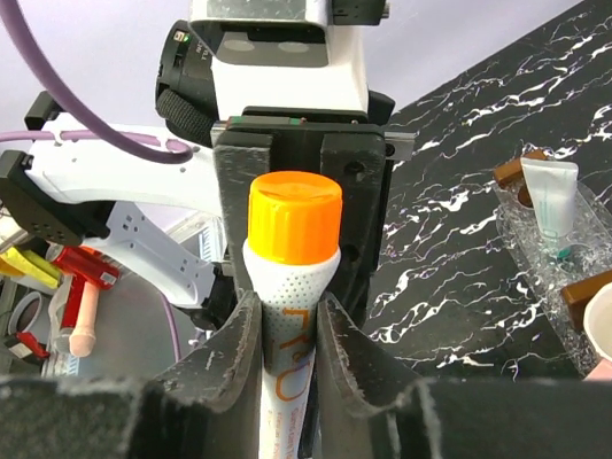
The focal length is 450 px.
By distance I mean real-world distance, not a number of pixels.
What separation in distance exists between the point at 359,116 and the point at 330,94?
0.014 meters

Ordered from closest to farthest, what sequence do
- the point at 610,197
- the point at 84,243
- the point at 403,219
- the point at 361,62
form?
1. the point at 361,62
2. the point at 84,243
3. the point at 610,197
4. the point at 403,219

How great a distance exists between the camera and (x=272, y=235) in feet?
0.400

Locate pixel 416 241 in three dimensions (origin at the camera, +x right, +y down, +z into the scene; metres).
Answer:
(0.159, 0.018, 0.653)

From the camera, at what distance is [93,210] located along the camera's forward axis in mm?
432

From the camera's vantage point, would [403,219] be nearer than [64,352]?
Yes

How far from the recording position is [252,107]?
0.582 ft

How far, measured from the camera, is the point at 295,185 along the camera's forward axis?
0.426 feet

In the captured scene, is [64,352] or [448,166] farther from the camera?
[64,352]

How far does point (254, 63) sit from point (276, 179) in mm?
55

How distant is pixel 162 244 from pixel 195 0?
434 mm

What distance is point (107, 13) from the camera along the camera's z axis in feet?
2.103

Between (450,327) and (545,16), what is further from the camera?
(545,16)

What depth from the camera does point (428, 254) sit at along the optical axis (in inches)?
24.87

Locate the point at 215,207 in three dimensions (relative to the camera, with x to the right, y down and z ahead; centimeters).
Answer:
(-6.9, -1.7, 34.1)

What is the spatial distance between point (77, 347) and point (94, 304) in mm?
103

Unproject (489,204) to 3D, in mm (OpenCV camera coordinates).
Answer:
(253, -34, 623)

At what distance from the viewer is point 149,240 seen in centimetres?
51.3

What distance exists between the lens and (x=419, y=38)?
0.763 m

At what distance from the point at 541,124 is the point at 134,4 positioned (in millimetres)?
603

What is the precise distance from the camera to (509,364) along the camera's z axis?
50.8cm

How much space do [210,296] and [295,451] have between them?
462 millimetres

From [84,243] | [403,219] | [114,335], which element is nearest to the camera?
[84,243]
